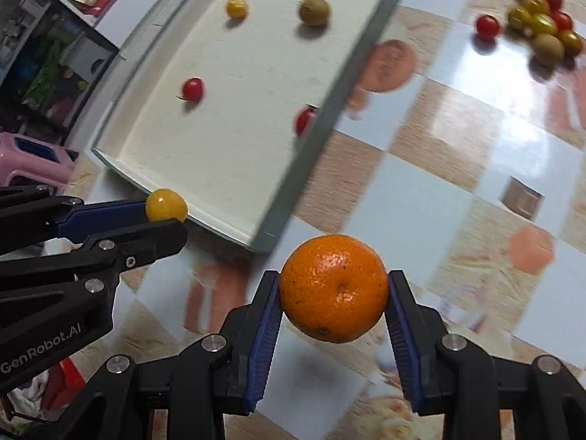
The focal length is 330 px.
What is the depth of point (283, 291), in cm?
11.0
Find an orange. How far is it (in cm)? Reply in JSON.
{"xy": [334, 296], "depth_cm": 10.3}
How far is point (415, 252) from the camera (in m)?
0.197
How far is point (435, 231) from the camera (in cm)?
19.7
